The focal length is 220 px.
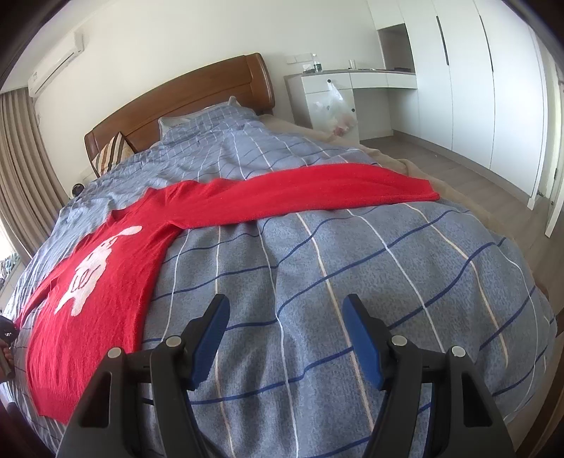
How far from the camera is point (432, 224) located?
0.466 ft

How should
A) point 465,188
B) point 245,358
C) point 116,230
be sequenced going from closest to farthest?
1. point 245,358
2. point 116,230
3. point 465,188

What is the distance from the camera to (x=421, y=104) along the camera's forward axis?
1452 millimetres

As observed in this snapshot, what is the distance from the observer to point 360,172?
9.47 inches

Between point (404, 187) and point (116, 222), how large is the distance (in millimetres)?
538

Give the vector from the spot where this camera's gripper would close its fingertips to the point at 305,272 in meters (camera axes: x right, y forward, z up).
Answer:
(0.014, 0.032, 0.013)

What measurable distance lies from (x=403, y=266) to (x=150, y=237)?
0.961 feet

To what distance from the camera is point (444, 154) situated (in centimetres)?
148.0

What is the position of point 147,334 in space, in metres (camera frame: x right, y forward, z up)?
(-0.117, 0.145, -0.079)

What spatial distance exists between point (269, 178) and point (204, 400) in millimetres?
272

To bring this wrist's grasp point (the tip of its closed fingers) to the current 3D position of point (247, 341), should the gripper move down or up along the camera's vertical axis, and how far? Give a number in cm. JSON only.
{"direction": "down", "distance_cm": 3.2}

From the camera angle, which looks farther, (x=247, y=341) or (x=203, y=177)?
(x=203, y=177)

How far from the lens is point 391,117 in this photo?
6.432 feet

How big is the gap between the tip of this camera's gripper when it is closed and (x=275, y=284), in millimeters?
49

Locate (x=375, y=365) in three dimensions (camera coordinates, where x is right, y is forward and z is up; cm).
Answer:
(3.3, 6.4, -4.5)

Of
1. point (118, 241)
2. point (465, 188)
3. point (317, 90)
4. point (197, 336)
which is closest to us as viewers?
point (197, 336)

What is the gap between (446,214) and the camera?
143mm

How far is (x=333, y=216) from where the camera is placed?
0.193m

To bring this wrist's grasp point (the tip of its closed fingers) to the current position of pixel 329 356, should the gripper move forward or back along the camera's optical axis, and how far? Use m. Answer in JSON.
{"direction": "back", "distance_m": 0.026}

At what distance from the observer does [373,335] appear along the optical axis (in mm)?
76

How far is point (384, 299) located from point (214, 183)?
319mm

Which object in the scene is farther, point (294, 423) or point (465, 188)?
point (465, 188)

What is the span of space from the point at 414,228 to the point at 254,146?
1.210ft

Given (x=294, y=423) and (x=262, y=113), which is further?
(x=262, y=113)

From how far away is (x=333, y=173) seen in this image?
25.4 centimetres

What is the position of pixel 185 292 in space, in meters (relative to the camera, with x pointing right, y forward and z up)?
(-0.090, 0.179, -0.046)

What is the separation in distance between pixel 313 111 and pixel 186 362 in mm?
1683
